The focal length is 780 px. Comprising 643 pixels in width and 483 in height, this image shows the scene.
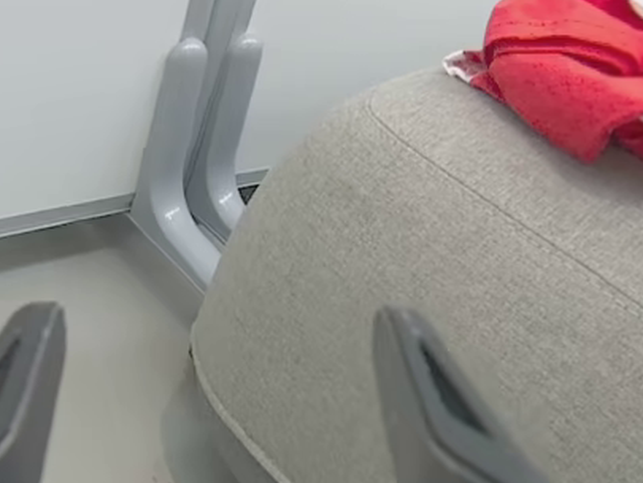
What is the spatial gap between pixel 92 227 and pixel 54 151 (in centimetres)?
18.5

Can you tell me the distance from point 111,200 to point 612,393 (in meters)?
0.522

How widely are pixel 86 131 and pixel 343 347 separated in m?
0.360

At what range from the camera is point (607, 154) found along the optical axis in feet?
1.427

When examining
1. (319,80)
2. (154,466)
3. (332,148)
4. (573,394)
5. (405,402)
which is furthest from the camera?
(319,80)

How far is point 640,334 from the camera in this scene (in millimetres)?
367

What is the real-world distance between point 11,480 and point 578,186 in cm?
37.7

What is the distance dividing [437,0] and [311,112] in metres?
0.191

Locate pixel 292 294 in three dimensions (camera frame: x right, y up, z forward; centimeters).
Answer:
(-1.7, -3.2, 46.4)

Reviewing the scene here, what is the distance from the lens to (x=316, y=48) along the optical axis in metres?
0.838

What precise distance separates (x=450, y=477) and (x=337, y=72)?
0.823 metres

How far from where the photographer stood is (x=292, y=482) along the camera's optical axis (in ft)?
1.578

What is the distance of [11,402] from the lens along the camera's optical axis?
0.282 feet

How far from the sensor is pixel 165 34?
0.680 meters

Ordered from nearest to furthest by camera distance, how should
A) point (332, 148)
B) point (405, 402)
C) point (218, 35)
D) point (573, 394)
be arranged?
1. point (405, 402)
2. point (573, 394)
3. point (332, 148)
4. point (218, 35)

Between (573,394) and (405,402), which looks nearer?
(405,402)

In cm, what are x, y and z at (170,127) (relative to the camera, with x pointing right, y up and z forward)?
(-14.1, 10.7, 73.0)

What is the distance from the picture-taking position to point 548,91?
1.426 feet

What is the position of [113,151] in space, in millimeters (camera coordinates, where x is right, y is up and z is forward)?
(-192, 84, 712)

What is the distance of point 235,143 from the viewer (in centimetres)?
80.6

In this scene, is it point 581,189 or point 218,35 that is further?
point 218,35

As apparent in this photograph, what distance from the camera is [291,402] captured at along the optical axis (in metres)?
0.472

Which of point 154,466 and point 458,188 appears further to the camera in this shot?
point 154,466
